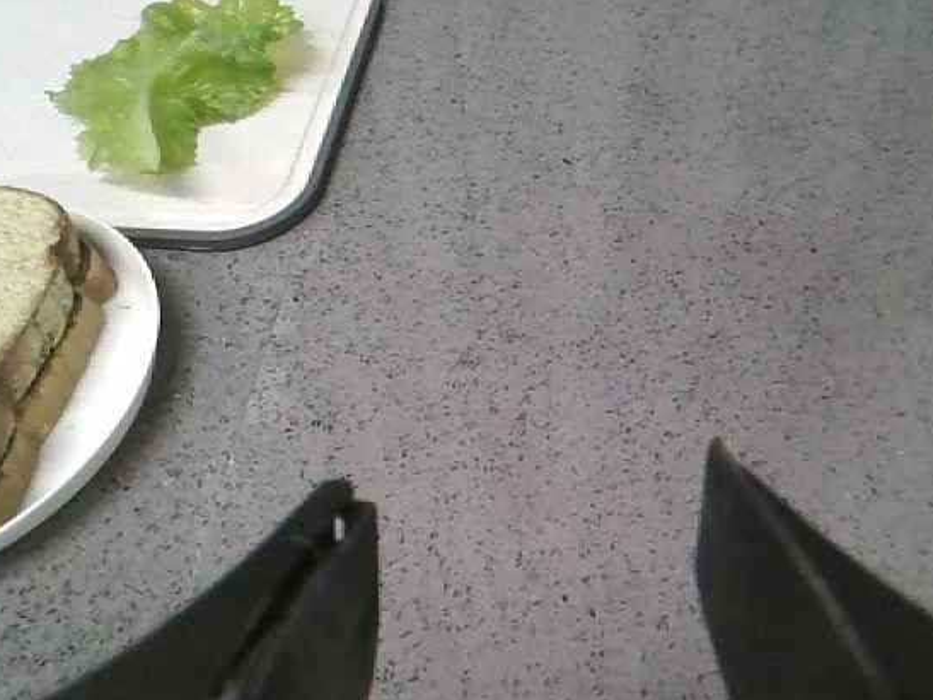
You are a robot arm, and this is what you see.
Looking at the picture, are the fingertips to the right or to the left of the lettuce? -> right
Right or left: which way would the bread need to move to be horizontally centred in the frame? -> right
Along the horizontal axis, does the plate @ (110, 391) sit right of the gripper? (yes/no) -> no
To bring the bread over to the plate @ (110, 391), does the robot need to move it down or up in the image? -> down
